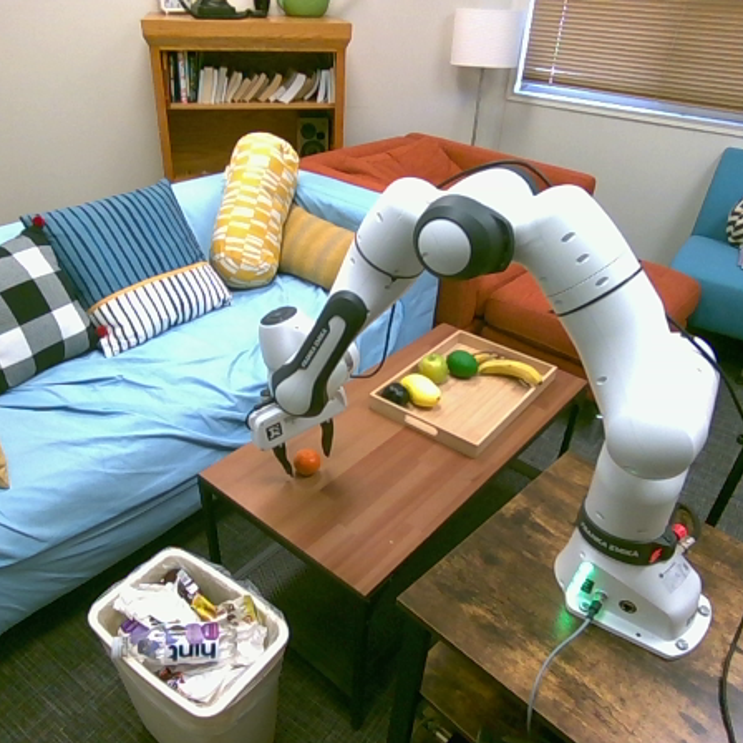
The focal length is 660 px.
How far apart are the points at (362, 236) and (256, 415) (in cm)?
41.2
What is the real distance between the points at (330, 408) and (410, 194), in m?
0.52
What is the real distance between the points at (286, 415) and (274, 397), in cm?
4.4
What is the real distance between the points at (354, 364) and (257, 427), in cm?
21.9
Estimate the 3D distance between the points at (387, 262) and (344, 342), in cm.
13.4
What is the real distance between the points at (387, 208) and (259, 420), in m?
0.48
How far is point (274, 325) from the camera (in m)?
1.11
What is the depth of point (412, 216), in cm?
86.7
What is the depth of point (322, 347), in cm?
99.2
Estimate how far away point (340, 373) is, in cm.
108.6
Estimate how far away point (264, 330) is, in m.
1.13
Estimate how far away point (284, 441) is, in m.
1.26
